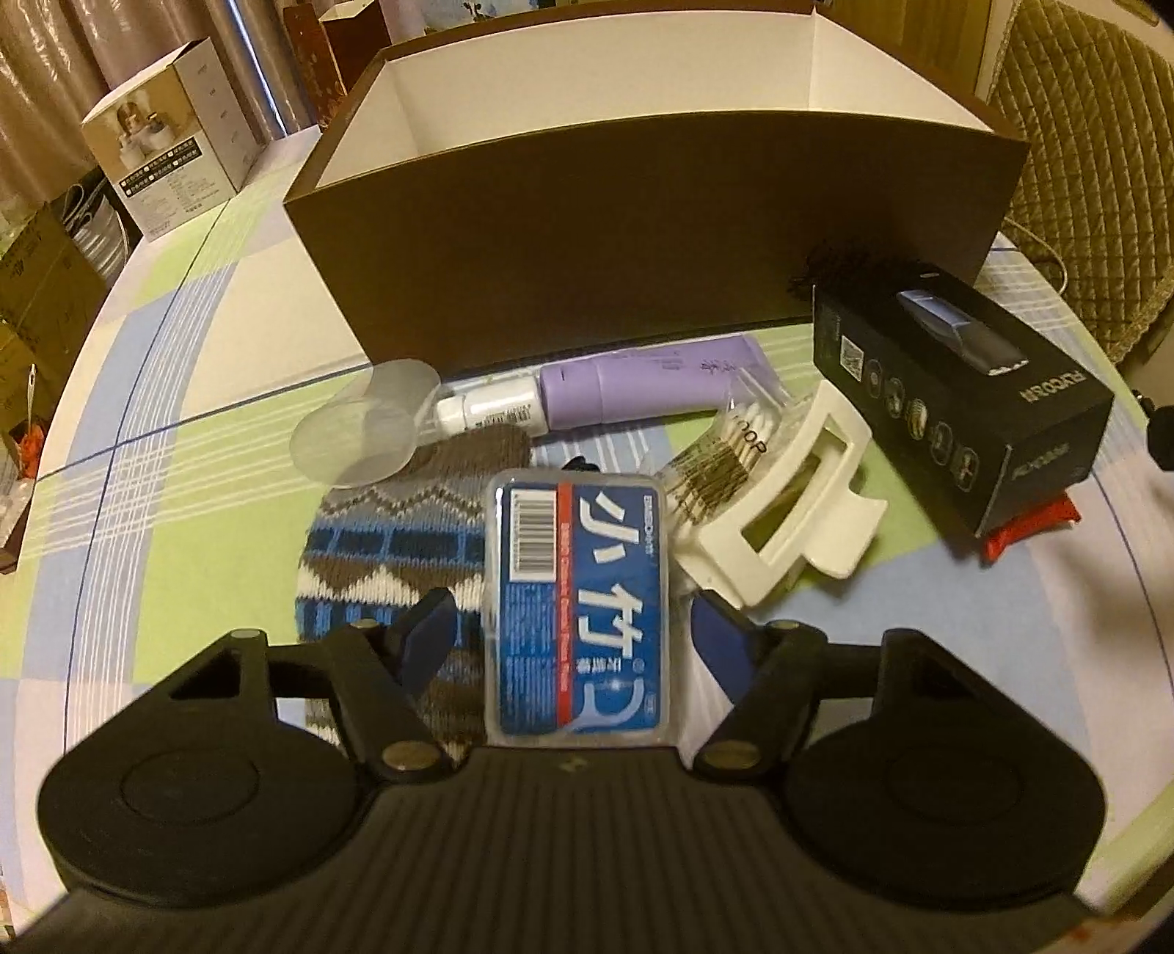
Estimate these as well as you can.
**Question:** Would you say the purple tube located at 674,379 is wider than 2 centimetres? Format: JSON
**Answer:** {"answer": true}

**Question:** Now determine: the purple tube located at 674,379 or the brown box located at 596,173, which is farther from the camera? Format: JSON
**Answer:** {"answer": "purple tube"}

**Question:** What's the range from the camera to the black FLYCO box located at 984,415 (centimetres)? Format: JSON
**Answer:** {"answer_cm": 14.1}

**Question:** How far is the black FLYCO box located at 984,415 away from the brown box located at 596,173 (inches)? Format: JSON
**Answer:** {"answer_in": 6.3}

